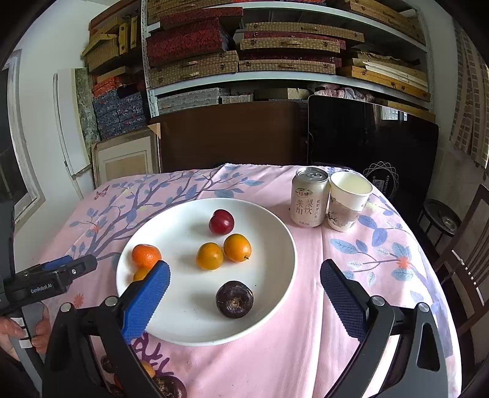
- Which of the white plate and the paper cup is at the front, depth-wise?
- the white plate
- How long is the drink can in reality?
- 100 millimetres
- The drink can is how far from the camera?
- 274 millimetres
